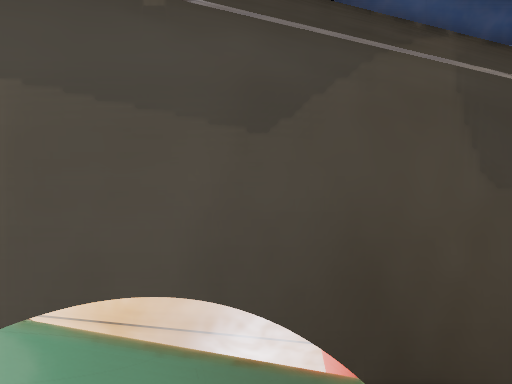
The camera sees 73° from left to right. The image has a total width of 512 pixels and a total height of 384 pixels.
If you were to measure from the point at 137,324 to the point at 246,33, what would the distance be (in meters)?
0.206

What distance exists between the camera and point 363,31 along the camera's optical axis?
0.209 metres

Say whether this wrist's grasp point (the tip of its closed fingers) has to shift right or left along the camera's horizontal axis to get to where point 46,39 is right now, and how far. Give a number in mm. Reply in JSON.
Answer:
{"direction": "left", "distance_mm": 34}

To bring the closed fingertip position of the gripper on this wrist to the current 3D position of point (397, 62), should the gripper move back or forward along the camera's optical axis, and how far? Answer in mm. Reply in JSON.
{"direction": "back", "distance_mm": 25}

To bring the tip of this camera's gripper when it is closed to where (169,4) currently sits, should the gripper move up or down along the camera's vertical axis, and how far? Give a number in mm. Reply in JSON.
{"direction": "up", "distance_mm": 57}

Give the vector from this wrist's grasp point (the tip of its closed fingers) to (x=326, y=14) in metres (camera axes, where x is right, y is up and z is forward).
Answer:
(0.056, 0.134, 0.131)

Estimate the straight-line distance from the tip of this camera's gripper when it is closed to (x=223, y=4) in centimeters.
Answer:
8.3

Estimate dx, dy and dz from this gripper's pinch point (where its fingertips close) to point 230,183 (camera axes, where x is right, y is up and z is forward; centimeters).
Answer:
(-0.3, -0.8, -11.6)

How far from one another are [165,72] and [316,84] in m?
0.030

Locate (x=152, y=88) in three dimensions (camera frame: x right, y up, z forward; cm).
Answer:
(-1.4, 1.4, 4.5)

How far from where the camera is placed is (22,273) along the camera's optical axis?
0.018m

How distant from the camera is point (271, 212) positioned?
2.7cm

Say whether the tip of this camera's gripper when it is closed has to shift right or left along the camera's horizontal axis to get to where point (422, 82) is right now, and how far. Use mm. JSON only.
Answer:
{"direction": "right", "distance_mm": 46}

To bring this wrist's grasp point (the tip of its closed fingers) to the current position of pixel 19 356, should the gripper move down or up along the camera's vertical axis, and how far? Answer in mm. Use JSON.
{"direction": "down", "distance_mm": 28}

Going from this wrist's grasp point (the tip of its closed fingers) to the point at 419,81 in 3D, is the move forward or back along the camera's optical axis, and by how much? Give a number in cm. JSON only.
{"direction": "back", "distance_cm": 4.9}

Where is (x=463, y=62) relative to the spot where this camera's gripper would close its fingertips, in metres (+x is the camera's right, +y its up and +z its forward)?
(0.107, 0.058, 0.032)

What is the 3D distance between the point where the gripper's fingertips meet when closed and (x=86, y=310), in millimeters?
162

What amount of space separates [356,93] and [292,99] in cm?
2.0

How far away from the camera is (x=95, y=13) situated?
0.079 meters

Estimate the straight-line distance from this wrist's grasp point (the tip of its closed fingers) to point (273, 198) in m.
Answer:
0.117
